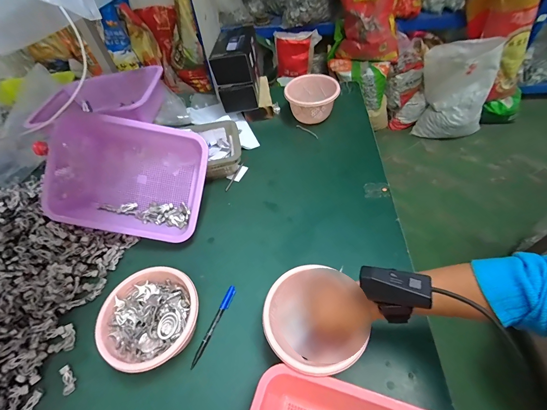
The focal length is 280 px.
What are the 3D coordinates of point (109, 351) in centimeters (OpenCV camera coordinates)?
(-23.5, 21.1, 39.6)

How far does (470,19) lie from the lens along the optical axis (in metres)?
1.577

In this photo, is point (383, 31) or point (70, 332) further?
point (383, 31)

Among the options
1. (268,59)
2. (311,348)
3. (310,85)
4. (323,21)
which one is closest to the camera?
(311,348)

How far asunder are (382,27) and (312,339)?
1.631m

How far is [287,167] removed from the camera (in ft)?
2.294

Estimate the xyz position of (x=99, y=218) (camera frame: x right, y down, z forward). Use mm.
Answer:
(-359, 29, 571)

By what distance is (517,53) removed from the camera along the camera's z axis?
61.05 inches

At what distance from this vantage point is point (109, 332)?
1.371ft

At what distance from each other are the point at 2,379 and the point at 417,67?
6.713 feet

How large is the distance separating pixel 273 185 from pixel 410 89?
1.415 metres

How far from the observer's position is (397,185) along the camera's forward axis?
4.804 ft

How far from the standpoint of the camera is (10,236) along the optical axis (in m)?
0.510

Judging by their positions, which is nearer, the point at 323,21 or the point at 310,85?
the point at 310,85

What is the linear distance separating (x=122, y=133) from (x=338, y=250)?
1.786 feet

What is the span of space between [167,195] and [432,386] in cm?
59.2

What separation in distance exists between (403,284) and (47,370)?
56.5 cm

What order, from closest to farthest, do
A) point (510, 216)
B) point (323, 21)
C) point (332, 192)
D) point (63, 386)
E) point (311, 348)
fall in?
point (311, 348) → point (63, 386) → point (332, 192) → point (510, 216) → point (323, 21)

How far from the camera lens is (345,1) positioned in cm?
143.0

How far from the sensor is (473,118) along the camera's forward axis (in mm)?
1632

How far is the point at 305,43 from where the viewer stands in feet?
4.688

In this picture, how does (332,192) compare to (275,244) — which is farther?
(332,192)

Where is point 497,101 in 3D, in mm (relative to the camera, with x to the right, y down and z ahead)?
(1427, -658, 1757)
